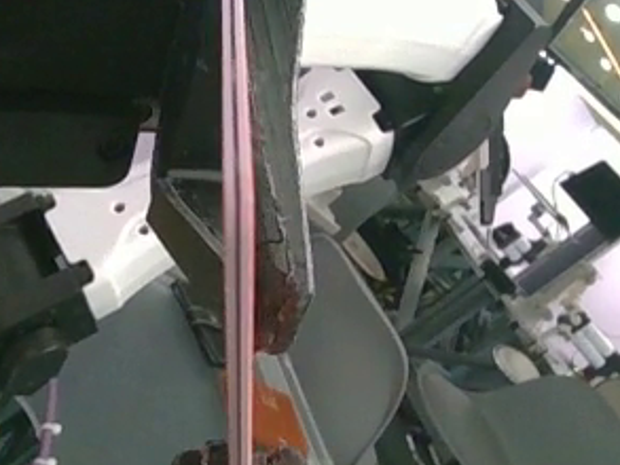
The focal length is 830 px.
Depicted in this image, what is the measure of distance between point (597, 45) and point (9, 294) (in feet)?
15.662

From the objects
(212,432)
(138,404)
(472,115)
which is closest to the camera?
(472,115)

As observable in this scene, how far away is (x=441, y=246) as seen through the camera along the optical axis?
397.6cm

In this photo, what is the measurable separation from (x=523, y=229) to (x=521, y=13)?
3.642m

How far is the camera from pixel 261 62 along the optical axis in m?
0.135

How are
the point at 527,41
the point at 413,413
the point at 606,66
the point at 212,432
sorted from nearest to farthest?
the point at 527,41 < the point at 212,432 < the point at 413,413 < the point at 606,66

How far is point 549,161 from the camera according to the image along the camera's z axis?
414.8 centimetres

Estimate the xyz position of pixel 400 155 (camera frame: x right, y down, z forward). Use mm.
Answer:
(51, -44, 479)

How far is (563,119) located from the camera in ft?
13.957

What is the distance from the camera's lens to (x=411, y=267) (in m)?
3.755

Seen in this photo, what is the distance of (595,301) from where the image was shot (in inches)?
146.21

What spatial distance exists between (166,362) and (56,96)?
2.111ft

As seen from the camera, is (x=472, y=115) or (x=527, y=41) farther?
(x=472, y=115)

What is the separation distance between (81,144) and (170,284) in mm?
730

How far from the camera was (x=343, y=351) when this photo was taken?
42.40 inches

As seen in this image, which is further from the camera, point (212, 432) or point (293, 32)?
point (212, 432)

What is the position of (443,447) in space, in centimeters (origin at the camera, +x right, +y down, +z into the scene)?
(26.9, 43.8, 174.3)

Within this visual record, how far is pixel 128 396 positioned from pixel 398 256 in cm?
317.5

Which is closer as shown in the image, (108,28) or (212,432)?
(108,28)

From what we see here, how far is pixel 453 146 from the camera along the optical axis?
0.479 metres

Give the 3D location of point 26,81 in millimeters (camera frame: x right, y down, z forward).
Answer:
(-58, -31, 163)

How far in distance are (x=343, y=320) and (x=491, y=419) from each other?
88.7 cm

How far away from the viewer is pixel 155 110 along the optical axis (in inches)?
7.08
